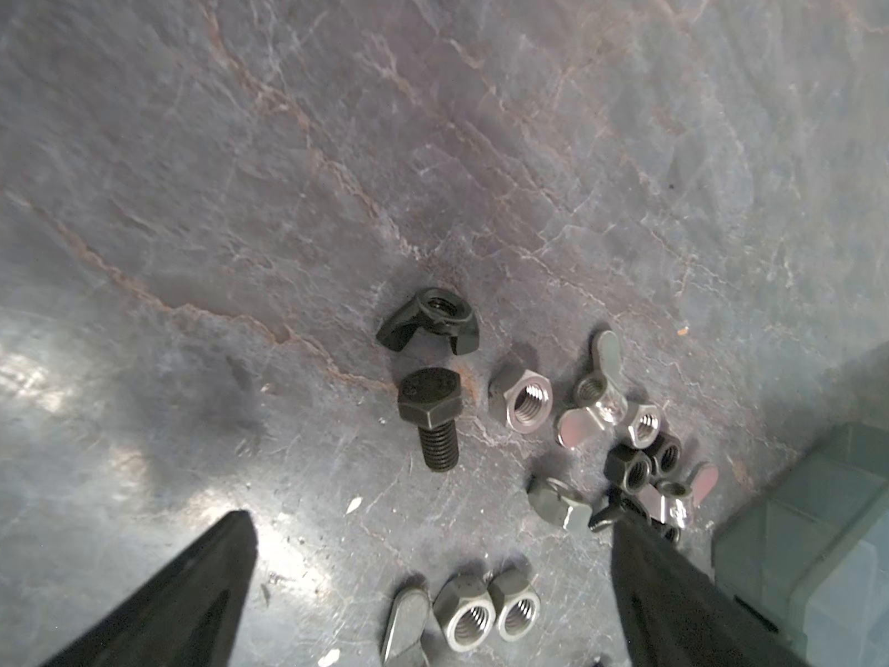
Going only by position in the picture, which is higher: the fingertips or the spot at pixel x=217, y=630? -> the fingertips
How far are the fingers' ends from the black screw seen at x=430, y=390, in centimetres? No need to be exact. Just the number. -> 4
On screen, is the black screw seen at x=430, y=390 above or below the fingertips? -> above
